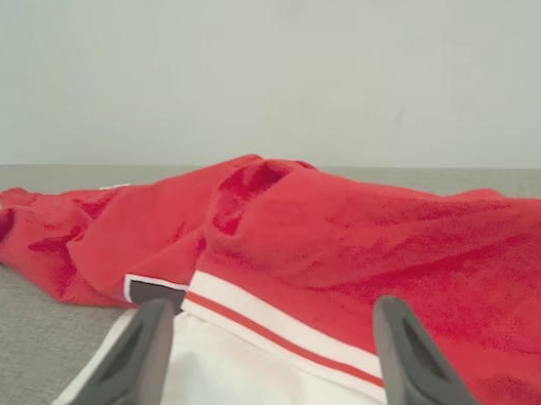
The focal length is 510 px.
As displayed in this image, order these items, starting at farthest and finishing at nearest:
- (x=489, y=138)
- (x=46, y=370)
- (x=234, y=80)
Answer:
(x=234, y=80) > (x=489, y=138) > (x=46, y=370)

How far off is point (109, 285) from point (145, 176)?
24.5 cm

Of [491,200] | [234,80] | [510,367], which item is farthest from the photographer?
[234,80]

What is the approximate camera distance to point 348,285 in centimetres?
19.7

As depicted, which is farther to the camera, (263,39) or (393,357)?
(263,39)

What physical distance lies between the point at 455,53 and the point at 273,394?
0.45 meters

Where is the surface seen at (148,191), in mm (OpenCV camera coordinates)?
(-78, -6, 332)

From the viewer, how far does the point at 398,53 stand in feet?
1.77

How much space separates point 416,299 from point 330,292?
0.03 metres

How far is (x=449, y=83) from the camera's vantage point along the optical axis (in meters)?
0.53

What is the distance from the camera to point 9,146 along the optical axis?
2.529 ft

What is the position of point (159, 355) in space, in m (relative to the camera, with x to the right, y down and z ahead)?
(-0.023, 0.031, 0.099)

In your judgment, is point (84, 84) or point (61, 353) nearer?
point (61, 353)

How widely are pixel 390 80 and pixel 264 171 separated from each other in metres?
0.35

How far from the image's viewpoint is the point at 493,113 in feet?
1.73

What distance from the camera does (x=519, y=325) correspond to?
0.585ft

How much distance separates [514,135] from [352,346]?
42.6 cm

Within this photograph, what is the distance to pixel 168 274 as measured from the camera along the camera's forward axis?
0.24 metres

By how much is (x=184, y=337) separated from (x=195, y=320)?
1.4 cm

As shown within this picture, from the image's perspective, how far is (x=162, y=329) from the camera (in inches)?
4.10

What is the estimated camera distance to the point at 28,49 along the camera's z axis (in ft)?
2.28

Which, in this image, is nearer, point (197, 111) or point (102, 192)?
point (102, 192)

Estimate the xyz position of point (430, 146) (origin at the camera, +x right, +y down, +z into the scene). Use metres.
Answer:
(0.175, -0.061, 0.561)
